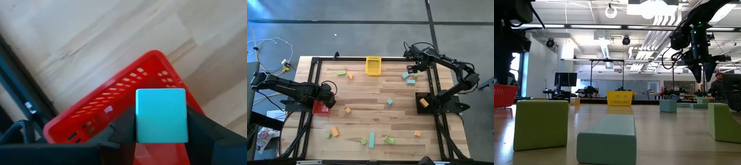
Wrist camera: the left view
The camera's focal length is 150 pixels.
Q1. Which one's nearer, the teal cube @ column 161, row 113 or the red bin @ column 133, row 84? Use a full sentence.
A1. Of the two, the teal cube @ column 161, row 113 and the red bin @ column 133, row 84, the one nearest the camera is the teal cube.

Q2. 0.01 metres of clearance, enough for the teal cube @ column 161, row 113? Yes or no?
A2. No

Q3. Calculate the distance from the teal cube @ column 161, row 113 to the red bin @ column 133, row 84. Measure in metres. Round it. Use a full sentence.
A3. The vector from the teal cube @ column 161, row 113 to the red bin @ column 133, row 84 has a length of 0.08 metres.

